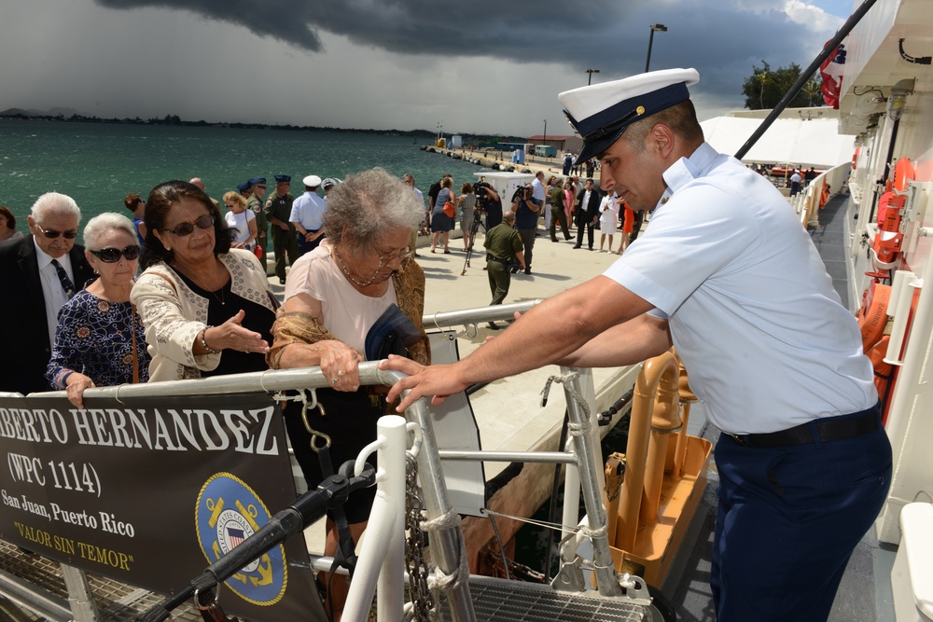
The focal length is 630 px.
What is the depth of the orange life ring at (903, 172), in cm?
571.1
